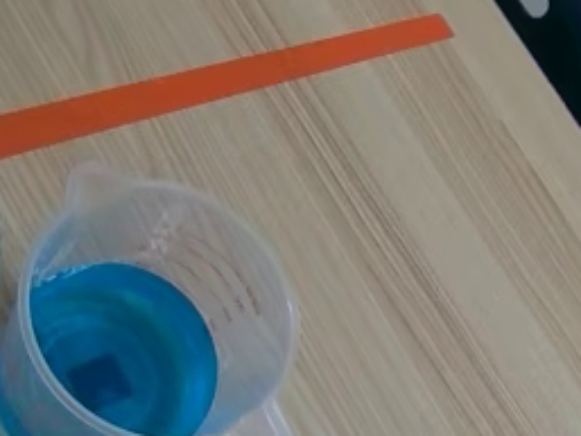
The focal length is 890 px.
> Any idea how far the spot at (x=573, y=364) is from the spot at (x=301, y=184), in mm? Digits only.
189
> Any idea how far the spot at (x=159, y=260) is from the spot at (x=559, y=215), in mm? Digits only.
298
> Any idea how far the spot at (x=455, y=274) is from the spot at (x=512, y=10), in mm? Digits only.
386
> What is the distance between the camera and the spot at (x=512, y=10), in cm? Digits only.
78.2
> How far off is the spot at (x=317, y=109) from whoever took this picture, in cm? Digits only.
49.3
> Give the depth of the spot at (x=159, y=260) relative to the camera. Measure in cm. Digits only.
35.0
